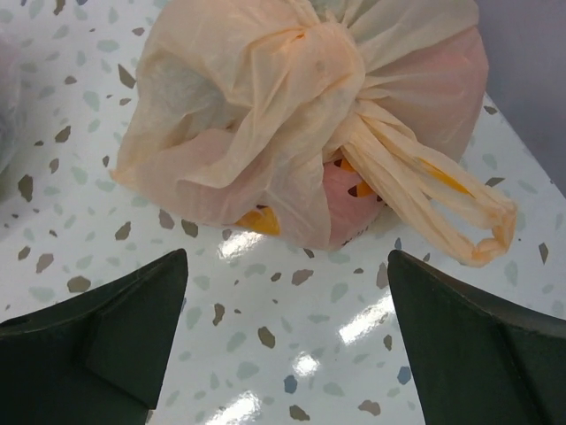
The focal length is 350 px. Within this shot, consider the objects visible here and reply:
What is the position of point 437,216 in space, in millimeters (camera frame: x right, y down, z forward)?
(90, -1, 211)

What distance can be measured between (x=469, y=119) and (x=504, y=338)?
20.7cm

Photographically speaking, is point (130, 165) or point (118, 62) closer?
point (130, 165)

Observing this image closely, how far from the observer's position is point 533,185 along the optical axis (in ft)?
1.027

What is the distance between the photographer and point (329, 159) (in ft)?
0.764

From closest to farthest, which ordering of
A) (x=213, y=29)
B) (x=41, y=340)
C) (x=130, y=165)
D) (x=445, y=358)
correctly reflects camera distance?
(x=41, y=340) < (x=445, y=358) < (x=213, y=29) < (x=130, y=165)

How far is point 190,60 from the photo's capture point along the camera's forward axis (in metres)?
0.177

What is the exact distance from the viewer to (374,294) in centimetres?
30.7

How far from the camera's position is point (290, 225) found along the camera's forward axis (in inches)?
8.85

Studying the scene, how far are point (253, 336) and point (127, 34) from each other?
0.302m

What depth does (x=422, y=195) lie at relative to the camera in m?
0.212

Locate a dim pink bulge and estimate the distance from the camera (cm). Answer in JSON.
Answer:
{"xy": [350, 209], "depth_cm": 23.7}

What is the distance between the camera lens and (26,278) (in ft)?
1.016

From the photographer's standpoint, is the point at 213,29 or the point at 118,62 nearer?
the point at 213,29

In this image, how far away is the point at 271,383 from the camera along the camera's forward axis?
30.2cm

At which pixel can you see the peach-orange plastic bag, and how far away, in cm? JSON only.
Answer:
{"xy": [240, 134], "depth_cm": 17.7}

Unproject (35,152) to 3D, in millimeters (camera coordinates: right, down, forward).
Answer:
(-235, -60, 317)

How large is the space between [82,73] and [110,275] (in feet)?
0.623

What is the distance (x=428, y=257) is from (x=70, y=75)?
0.370m
